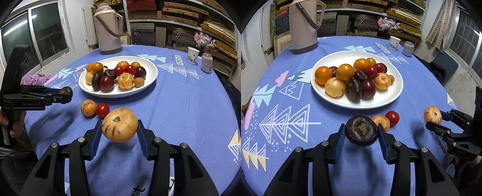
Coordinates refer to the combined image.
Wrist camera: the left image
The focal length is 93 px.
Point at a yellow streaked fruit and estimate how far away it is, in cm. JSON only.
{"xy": [119, 125], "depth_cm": 9.9}
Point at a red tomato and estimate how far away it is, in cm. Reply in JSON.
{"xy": [102, 110], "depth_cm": 18.5}
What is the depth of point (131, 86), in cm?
23.1
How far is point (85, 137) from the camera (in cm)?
8.2
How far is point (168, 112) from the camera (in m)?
0.18
